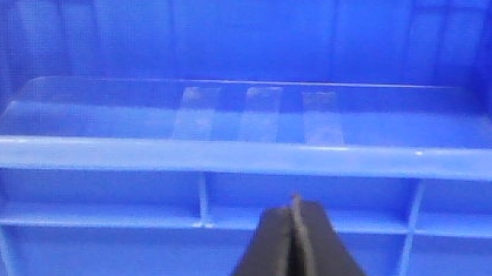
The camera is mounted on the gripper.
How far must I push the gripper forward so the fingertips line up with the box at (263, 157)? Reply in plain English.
Along where the gripper points, the separation between its tips and the box at (263, 157) is 5.1 centimeters.
